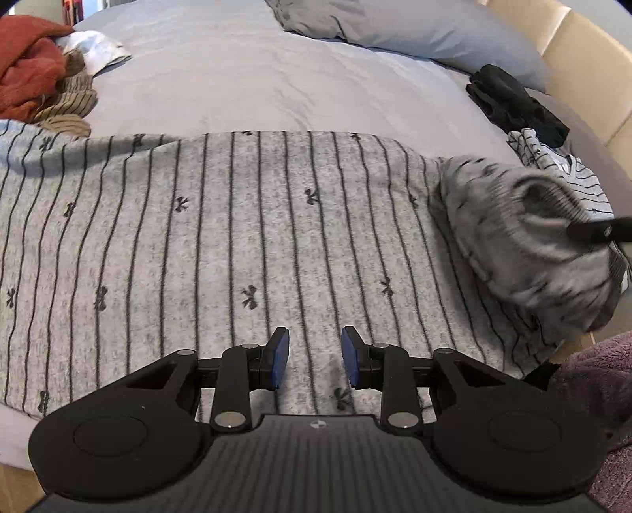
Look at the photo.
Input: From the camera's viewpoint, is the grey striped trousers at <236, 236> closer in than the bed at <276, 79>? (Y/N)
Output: Y.
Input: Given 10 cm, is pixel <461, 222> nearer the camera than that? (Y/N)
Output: N.
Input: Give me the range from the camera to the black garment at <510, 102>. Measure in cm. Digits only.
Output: 47.5
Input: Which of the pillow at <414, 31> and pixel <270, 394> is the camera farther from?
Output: pillow at <414, 31>
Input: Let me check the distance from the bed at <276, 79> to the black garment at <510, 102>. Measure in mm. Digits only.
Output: 498
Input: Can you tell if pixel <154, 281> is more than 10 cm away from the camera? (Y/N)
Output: Y.
